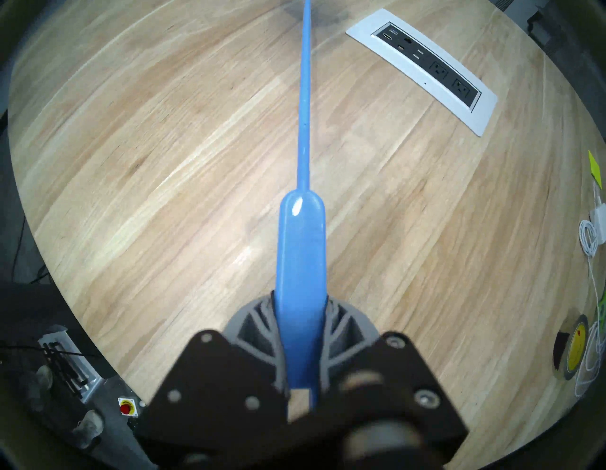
Operator: What distance separates the point at [270, 217] from the silver power outlet panel at pixel [426, 68]?
Robot: ~12.5 in
Operator: What's the distance from my viewpoint to the point at [319, 129]?
Robot: 10.2 in.
Operator: At what distance from the camera does the point at [225, 75] appear?
Robot: That's 10.3 in.
Operator: Camera distance of the silver power outlet panel at pixel [426, 68]?
Robot: Looks like 11.8 in.
